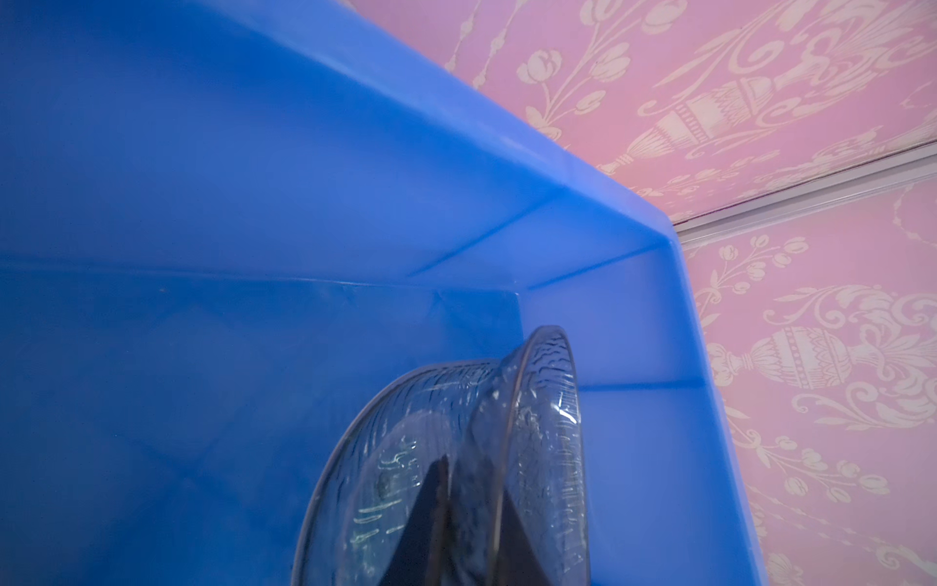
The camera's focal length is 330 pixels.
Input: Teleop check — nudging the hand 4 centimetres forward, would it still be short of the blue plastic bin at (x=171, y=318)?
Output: no
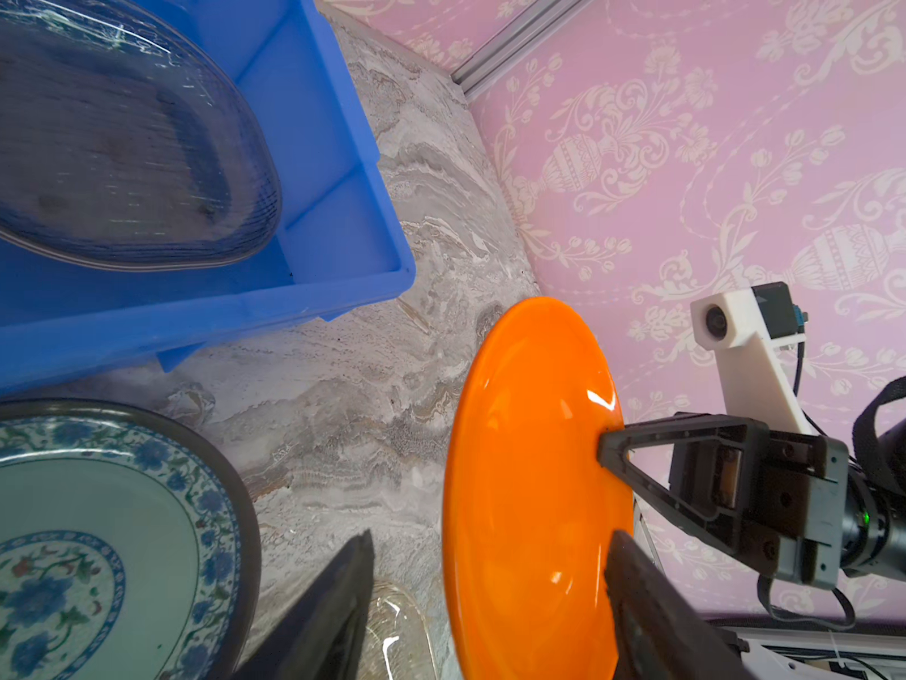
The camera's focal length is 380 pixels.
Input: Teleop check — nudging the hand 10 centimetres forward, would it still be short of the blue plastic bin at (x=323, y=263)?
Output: yes
